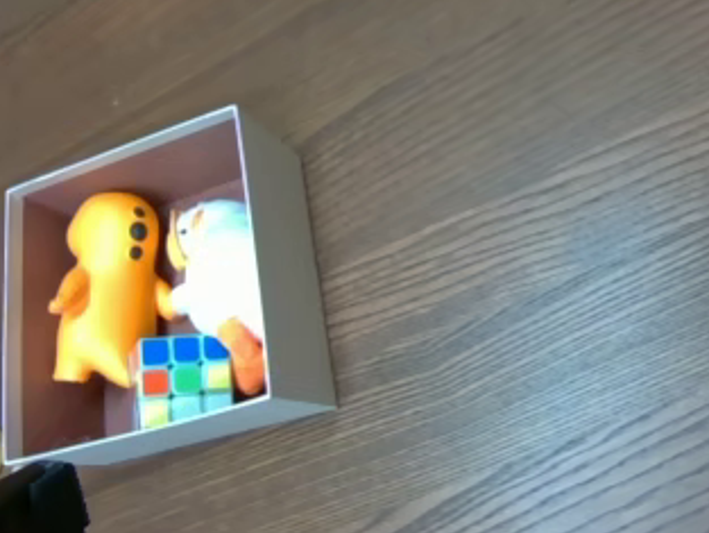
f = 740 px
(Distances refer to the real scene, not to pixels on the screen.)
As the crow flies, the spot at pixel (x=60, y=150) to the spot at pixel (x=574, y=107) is 44.7 cm.
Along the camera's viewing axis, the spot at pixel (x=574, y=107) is 48.1 cm out.
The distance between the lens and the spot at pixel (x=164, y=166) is 54.5 cm.
